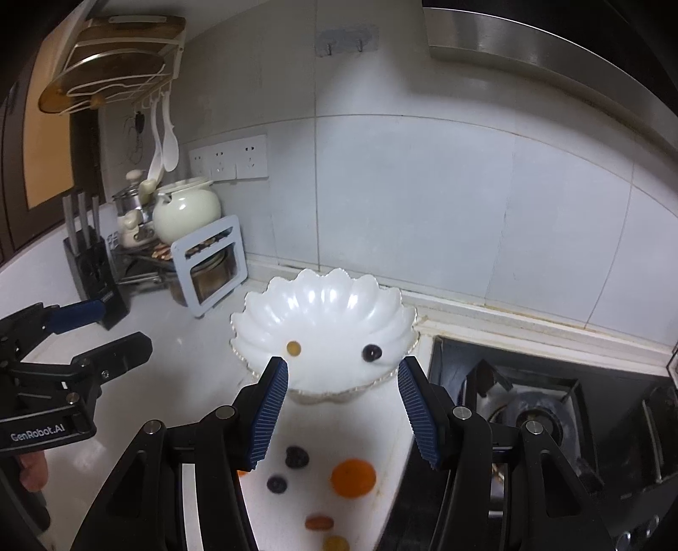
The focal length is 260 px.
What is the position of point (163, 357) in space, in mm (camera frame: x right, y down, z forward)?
(-324, 119, 381)

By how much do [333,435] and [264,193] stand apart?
1.518 feet

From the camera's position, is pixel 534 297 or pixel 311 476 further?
pixel 534 297

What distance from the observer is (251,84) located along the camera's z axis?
377mm

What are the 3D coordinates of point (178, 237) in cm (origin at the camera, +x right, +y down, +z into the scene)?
(-33.1, -10.9, 44.3)

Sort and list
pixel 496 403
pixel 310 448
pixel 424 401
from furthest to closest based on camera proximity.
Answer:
pixel 496 403 > pixel 310 448 > pixel 424 401

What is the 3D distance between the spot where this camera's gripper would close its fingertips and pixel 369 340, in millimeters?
305

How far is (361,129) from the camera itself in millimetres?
369

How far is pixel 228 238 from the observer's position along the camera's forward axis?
51.2 centimetres

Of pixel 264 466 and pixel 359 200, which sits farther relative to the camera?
pixel 359 200

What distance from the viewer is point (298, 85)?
0.356 meters

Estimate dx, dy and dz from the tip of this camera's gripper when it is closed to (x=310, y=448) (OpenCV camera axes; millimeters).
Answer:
(-40, 152, 144)

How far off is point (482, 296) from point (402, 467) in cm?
33.1

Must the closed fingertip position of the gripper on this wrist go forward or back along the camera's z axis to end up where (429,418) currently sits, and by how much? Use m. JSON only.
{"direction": "back", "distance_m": 0.054}

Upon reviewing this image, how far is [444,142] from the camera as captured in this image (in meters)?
0.333

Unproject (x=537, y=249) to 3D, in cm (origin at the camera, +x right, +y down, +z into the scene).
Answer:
(33.1, -7.2, 35.1)

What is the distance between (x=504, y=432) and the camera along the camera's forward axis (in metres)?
0.065

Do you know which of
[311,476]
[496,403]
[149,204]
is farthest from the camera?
[149,204]

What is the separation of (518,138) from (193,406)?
24.67 inches

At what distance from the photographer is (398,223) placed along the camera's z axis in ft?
1.423

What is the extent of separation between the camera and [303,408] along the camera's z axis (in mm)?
324

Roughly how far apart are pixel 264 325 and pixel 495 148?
47.1cm

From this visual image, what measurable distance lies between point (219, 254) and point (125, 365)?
1.516 ft

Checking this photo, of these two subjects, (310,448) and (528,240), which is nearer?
(310,448)

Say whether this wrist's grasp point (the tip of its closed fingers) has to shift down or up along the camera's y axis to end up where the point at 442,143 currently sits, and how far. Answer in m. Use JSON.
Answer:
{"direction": "up", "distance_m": 0.265}

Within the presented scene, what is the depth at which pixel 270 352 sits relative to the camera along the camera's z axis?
393 millimetres

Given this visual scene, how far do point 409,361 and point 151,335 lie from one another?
53.2cm
